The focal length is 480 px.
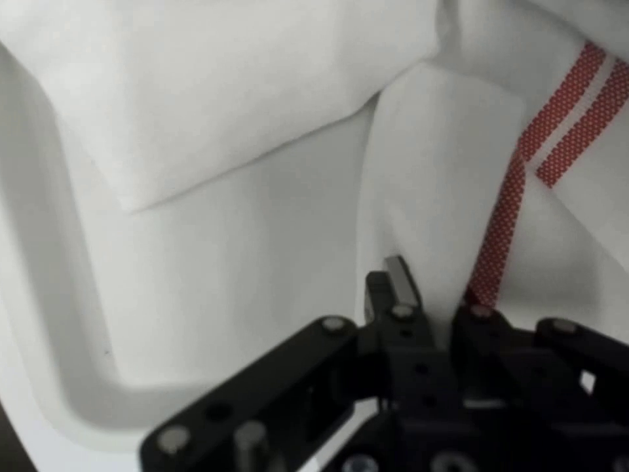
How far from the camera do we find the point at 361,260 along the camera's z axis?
18.4cm

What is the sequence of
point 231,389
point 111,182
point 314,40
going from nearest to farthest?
point 231,389 < point 314,40 < point 111,182

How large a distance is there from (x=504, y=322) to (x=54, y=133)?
0.579ft

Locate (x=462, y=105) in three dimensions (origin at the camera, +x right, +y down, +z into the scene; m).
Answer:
(0.047, -0.042, 0.153)

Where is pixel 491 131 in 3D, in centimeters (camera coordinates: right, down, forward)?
(5.6, -3.3, 15.1)

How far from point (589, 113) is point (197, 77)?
145 millimetres

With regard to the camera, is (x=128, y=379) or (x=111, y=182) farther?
(x=128, y=379)

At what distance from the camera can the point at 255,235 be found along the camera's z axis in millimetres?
205

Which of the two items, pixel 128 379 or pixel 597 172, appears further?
pixel 128 379

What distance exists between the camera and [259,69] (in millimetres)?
171

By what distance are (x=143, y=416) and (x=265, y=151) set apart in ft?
0.447

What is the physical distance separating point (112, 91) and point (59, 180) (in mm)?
48

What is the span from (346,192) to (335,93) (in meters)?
0.041

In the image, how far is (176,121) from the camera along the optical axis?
178 mm

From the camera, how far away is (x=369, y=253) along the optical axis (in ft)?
0.577

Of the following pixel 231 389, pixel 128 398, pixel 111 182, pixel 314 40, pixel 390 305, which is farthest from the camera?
pixel 128 398

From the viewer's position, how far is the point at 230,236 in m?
0.205

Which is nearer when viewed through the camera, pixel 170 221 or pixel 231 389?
pixel 231 389

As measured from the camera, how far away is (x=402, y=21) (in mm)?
164

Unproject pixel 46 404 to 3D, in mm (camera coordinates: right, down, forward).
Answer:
(-120, 75, 217)

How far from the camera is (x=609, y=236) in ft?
0.640

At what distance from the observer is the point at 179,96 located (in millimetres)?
175
